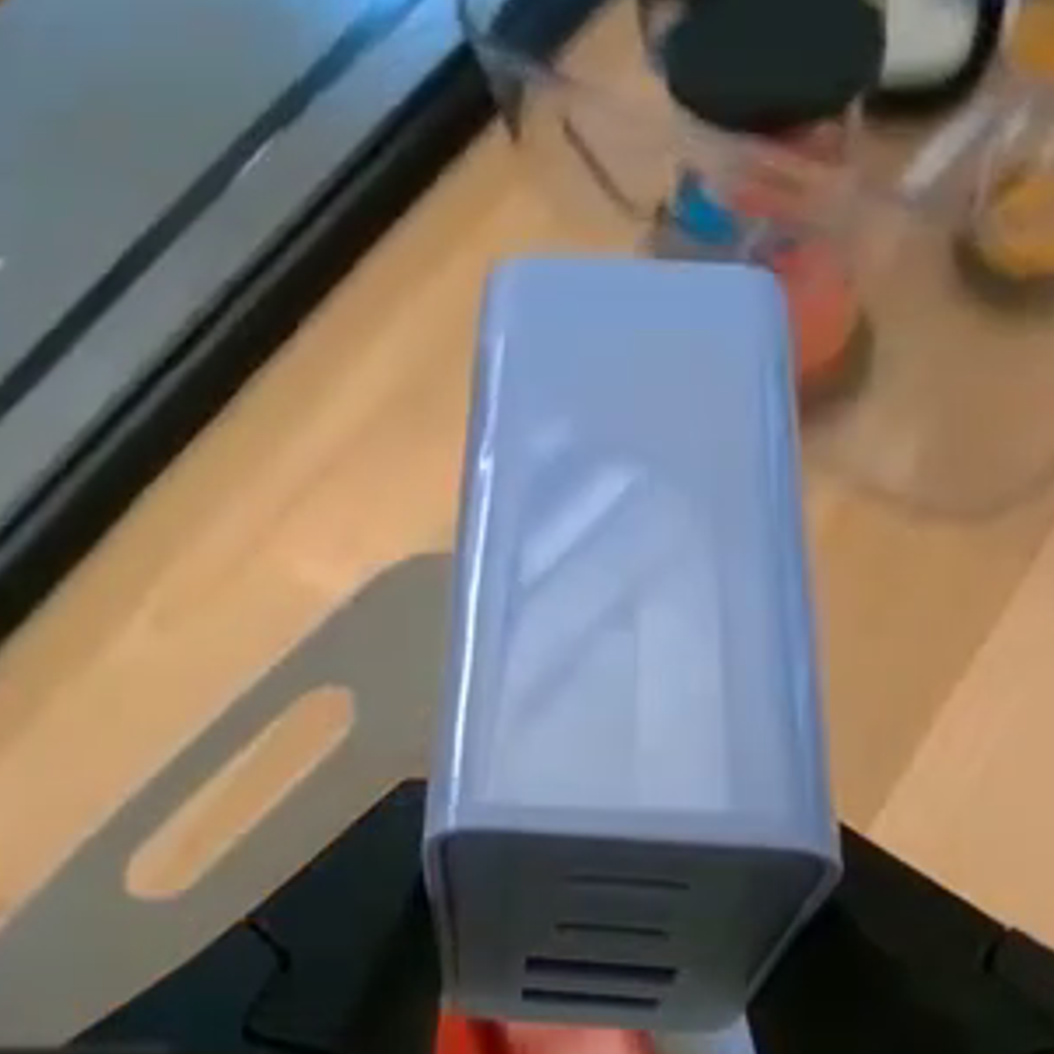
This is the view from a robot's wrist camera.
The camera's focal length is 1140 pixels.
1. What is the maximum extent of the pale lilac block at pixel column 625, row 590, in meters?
Approx. 0.069 m.
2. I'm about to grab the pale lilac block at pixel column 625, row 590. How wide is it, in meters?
Approx. 0.026 m.
